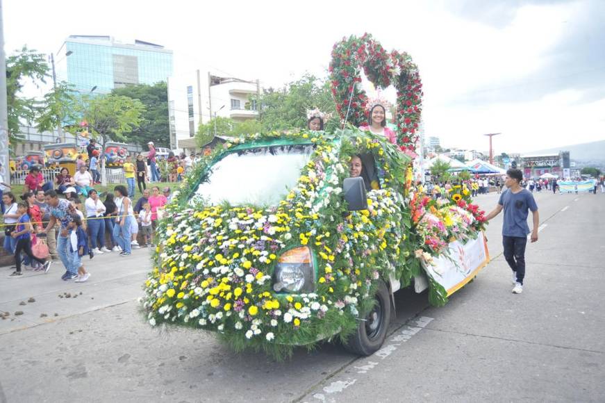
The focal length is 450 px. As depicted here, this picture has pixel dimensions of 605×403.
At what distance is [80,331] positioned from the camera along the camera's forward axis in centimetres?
562

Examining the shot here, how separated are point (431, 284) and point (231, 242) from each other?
2.65m

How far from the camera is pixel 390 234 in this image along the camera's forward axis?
15.1 feet

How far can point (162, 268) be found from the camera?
411 centimetres

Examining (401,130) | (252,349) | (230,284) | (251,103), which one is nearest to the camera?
(230,284)

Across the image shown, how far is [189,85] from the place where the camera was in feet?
204

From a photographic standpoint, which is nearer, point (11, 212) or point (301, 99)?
point (11, 212)

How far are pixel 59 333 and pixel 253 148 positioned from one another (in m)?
3.35

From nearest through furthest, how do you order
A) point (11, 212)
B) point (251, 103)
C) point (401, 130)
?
point (401, 130), point (11, 212), point (251, 103)

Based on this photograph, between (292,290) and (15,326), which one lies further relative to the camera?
(15,326)

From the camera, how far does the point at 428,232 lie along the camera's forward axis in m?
5.29

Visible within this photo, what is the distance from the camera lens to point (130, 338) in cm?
528

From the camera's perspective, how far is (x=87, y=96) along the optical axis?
2377cm

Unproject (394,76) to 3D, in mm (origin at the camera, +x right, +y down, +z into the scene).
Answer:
(1508, -2047, 7426)

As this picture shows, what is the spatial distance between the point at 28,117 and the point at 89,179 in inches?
201

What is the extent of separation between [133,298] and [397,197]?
4.72m

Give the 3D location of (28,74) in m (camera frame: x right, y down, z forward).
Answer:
(-10.73, -4.97, 17.83)

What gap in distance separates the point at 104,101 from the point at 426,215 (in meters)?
22.5

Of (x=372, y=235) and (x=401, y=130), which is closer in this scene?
(x=372, y=235)

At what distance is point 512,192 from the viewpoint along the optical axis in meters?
6.83

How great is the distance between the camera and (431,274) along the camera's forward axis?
521 centimetres

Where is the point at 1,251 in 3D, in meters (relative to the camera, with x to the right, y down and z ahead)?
(-7.34, 1.23, 11.07)

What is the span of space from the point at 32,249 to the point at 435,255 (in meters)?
8.56
